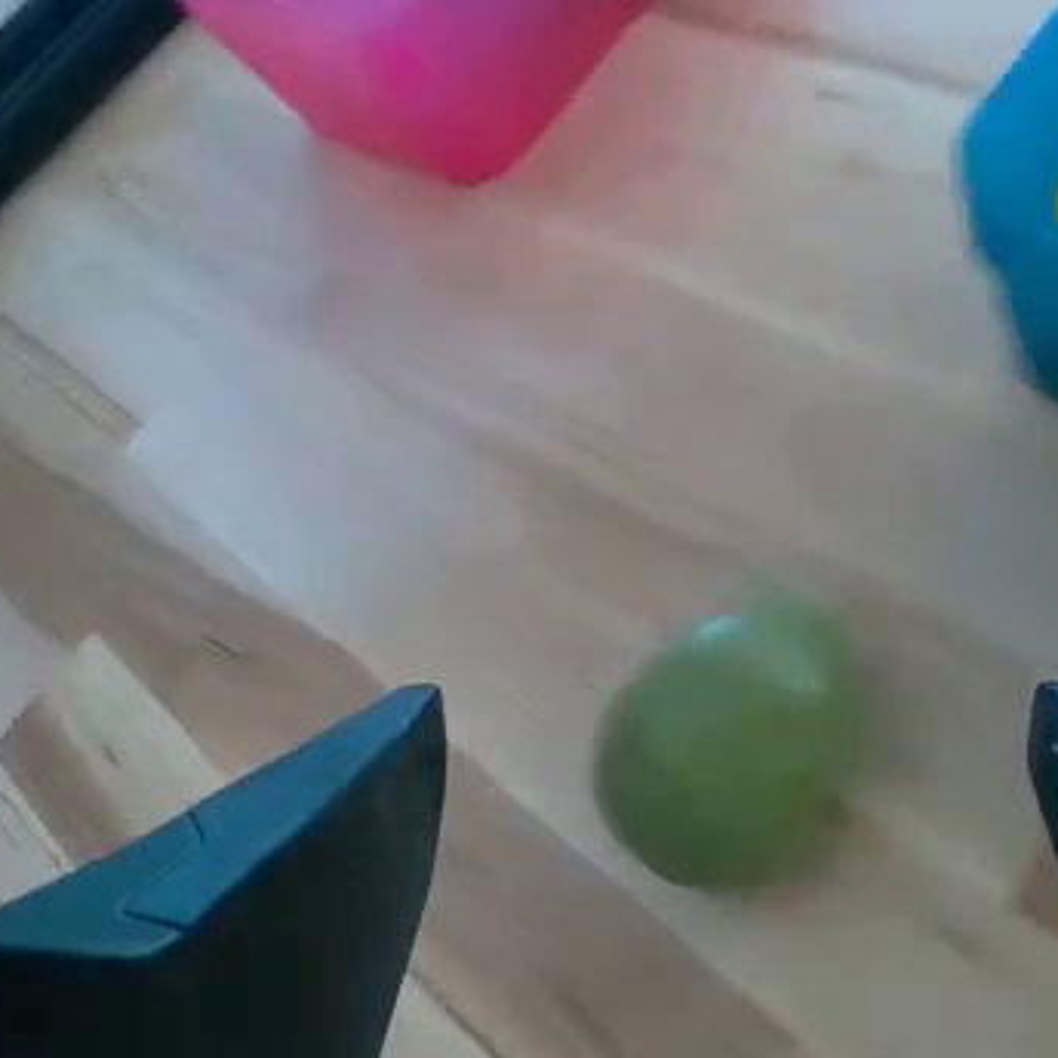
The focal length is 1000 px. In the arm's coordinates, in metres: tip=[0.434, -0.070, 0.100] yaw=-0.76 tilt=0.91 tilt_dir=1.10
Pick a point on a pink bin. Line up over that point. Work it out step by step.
Pink bin: pixel (435, 81)
Going straight down, the gripper lands at: (897, 889)
Gap right in the picture ≈ -0.098 m
Gap up in the picture ≈ 0.219 m
Picture right, in the arm's axes = (cos(yaw), sin(yaw)) = (cos(-0.76), sin(-0.76)) = (0.725, -0.689)
Picture up, in the arm's axes = (-sin(yaw), cos(yaw)) = (0.689, 0.725)
Move = gap right × picture right + gap up × picture up = -0.098 × (0.725, -0.689) + 0.219 × (0.689, 0.725) = (0.080, 0.226) m
Target = tip + move = (0.434, -0.070) + (0.080, 0.226) = (0.514, 0.156) m
Length of the move = √(0.080² + 0.226²) = 0.240 m
Already lined up (within 0.02 m)? 0.240 ≥ 0.02, so no
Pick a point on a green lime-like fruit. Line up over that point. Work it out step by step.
Green lime-like fruit: pixel (727, 764)
Going straight down, the gripper lands at: (897, 889)
Gap right in the picture ≈ -0.023 m
Gap up in the picture ≈ 0.017 m
Picture right, in the arm's axes = (cos(yaw), sin(yaw)) = (cos(-0.76), sin(-0.76)) = (0.725, -0.689)
Picture up, in the arm's axes = (-sin(yaw), cos(yaw)) = (0.689, 0.725)
Move = gap right × picture right + gap up × picture up = -0.023 × (0.725, -0.689) + 0.017 × (0.689, 0.725) = (-0.005, 0.028) m
Target = tip + move = (0.434, -0.070) + (-0.005, 0.028) = (0.429, -0.042) m
Length of the move = √((-0.005)² + 0.028²) = 0.028 m
Already lined up (within 0.02 m)? 0.028 ≥ 0.02, so no
